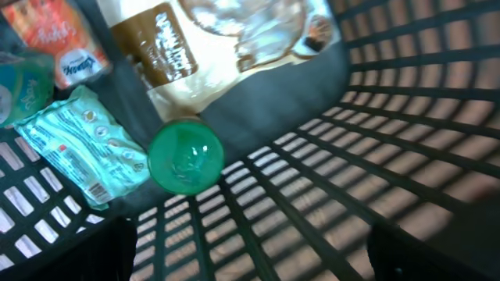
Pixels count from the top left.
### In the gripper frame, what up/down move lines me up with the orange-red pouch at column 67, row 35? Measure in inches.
2.3 inches up

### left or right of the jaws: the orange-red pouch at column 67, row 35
left

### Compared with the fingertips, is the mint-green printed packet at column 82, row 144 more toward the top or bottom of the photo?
top

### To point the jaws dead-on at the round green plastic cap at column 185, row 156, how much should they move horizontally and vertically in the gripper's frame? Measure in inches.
2.2 inches left; 1.4 inches down

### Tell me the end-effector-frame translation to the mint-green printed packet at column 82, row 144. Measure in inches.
6.6 inches left; 1.6 inches down; 5.9 inches forward

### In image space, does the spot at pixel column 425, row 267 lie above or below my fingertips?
below

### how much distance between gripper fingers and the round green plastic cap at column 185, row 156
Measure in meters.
roughly 0.136 meters

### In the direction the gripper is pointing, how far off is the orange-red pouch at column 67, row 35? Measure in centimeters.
roughly 17.3 centimeters

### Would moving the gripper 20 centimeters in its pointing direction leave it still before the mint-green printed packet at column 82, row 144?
no

